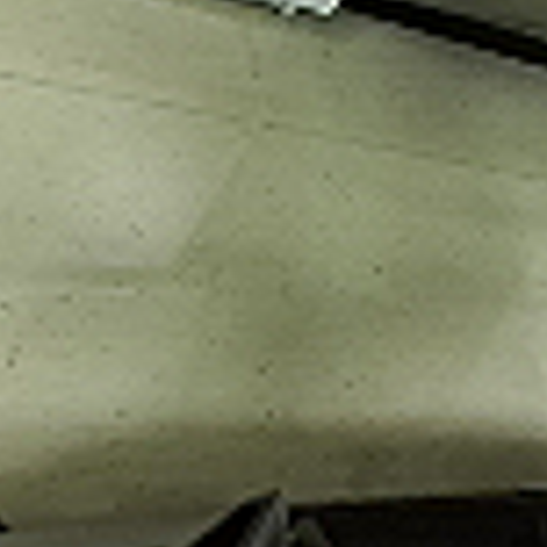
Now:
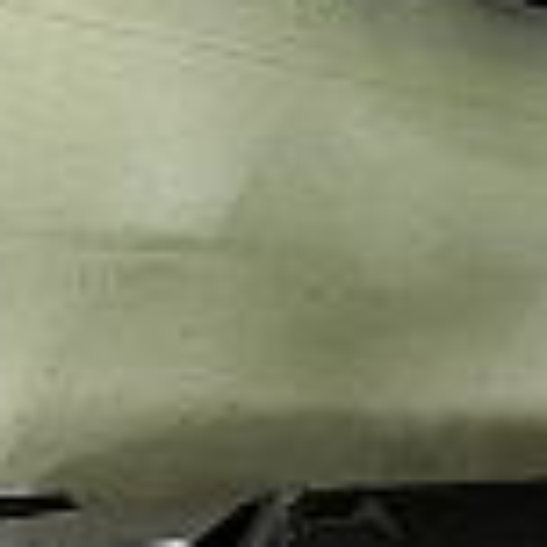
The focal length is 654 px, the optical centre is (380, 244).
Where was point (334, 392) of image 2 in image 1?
[281, 405]
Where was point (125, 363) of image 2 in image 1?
[66, 376]
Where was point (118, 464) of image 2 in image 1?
[56, 479]
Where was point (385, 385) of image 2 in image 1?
[333, 397]
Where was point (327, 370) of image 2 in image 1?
[275, 383]
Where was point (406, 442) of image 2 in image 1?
[353, 455]
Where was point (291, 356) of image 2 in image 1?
[238, 368]
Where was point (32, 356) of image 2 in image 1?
out of view
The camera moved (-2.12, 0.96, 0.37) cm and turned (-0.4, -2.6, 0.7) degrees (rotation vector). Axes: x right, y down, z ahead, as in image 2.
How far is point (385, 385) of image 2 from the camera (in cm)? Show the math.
Match in image 1: (333, 397)
Lens distortion: small
With the camera's turn undone = (333, 397) rotated by (0.4, 2.6, -0.7) degrees = (365, 392)
Parallax in x = 365 - 385 = -20 px
Pixels from centre = 365 - 380 = -15 px
Depth = (focal length × move right - pixels from centre × move ahead) / parallax = (654 × (-2.12) - (-15) × 0.37) / (-20) = (-1386.48 - (-5.55)) / (-20) = -1380.93 / (-20) = 69.0 cm
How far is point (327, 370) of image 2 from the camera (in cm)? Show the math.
Match in image 1: (275, 383)
Lens distortion: small
With the camera's turn undone = (275, 383) rotated by (0.4, 2.6, -0.7) degrees = (307, 378)
Parallax in x = 307 - 327 = -20 px
Pixels from centre = 307 - 380 = -73 px
Depth = (focal length × move right - pixels from centre × move ahead) / parallax = (654 × (-2.12) - (-73) × 0.37) / (-20) = (-1386.48 - (-27.01)) / (-20) = -1359.47 / (-20) = 68.0 cm
